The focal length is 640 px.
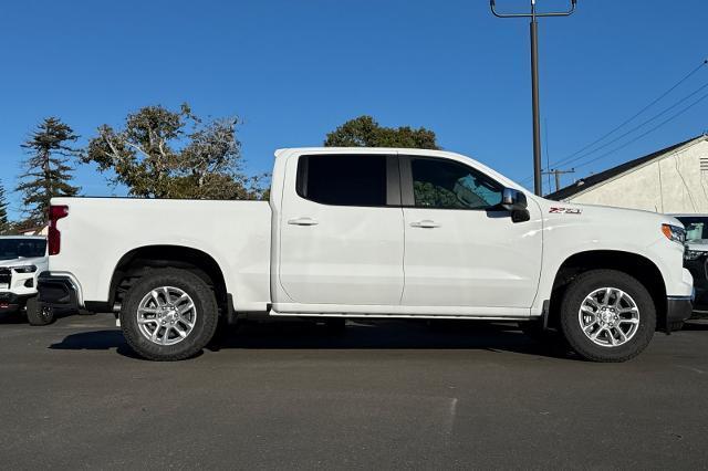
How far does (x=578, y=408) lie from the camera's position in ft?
15.5

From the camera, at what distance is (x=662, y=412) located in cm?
462

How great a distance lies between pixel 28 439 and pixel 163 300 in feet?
8.04

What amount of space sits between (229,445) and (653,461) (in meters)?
2.46

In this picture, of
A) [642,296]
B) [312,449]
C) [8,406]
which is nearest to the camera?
[312,449]

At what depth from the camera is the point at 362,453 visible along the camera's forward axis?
3.76 m

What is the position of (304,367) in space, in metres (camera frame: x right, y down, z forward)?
(-0.48, 1.28, 6.24)

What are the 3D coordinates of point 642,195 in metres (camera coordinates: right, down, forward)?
(13.61, -1.91, 30.44)

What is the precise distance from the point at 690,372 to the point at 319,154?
4.16 meters

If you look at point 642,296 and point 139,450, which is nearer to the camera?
point 139,450

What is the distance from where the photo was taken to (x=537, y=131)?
1375 cm

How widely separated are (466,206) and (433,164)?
56 centimetres

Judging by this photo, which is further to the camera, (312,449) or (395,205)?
(395,205)

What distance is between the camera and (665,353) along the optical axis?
719cm

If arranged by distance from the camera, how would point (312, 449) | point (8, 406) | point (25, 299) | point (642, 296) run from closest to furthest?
point (312, 449)
point (8, 406)
point (642, 296)
point (25, 299)

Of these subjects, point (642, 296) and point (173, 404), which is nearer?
point (173, 404)

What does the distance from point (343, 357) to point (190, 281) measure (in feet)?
5.80

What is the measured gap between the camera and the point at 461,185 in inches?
257

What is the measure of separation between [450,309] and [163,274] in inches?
114

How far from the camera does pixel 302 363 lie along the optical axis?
21.3 feet

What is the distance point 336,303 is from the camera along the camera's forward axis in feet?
20.7

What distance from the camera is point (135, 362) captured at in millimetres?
6535

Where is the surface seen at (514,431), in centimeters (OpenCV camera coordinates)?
(104, 127, 418)
